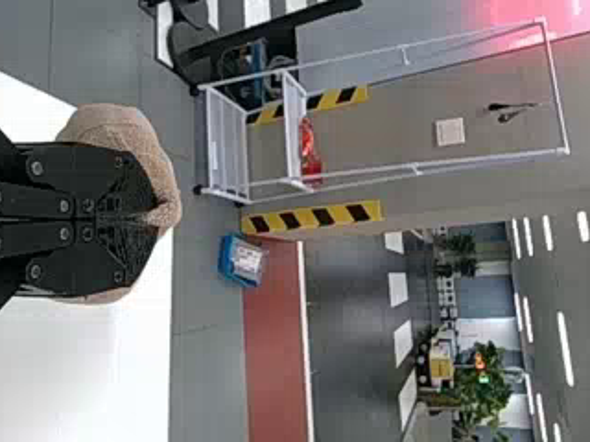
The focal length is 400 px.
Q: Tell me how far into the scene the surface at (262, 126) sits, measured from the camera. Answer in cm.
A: I'd estimate 231.0 centimetres.
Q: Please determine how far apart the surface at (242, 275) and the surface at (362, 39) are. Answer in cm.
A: I get 140.1 centimetres.
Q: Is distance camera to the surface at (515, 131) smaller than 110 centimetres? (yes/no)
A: No
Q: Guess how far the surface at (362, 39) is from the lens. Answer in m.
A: The depth is 2.112 metres.
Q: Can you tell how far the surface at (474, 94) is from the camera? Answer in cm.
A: Maybe 187.4 centimetres.
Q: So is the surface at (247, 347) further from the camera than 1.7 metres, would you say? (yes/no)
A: Yes
